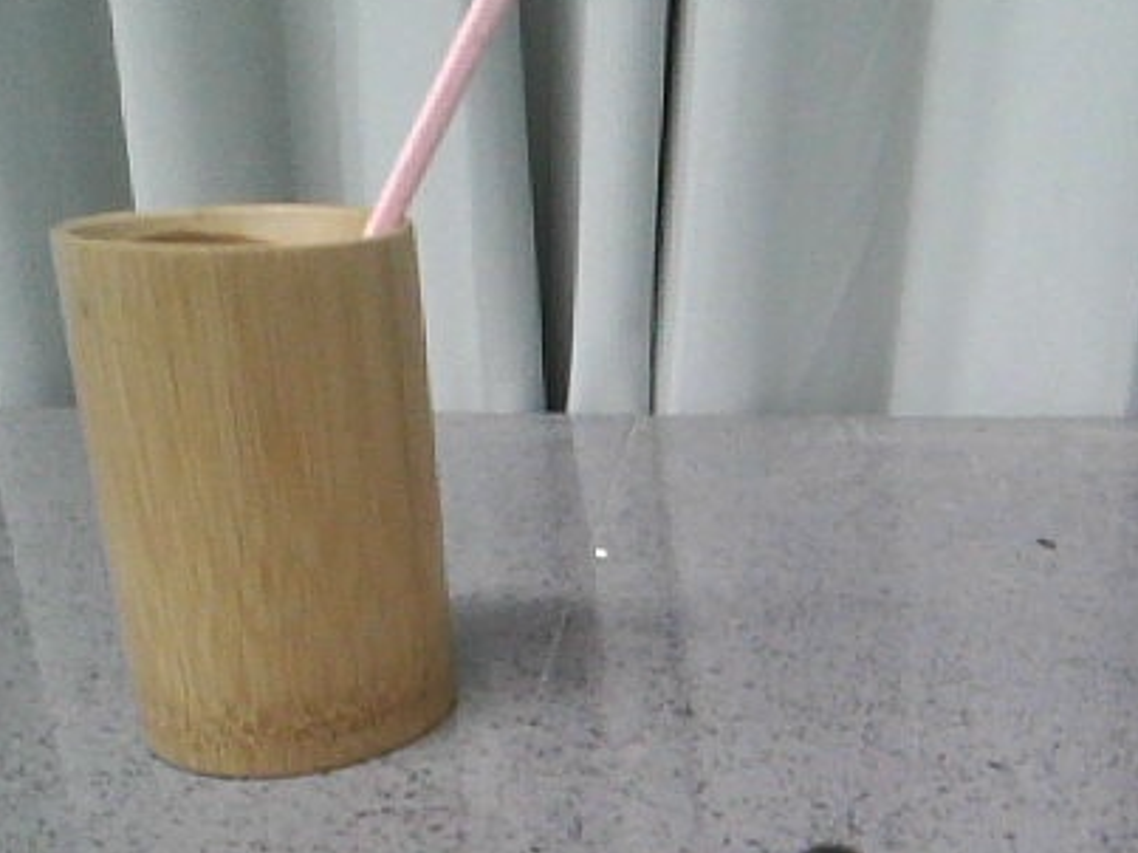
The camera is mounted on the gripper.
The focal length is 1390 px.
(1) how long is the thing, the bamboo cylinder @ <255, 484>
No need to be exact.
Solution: 15 centimetres.
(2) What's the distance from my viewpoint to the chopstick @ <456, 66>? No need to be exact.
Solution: 33 centimetres.
